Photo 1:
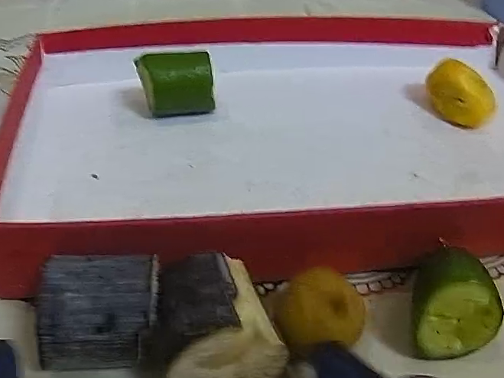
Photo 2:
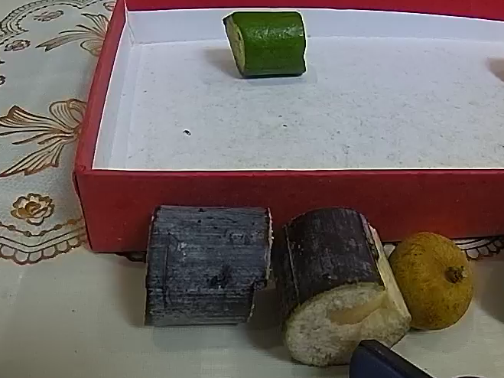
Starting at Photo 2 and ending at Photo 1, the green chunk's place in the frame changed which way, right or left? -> left
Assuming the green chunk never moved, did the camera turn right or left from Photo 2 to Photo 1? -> right
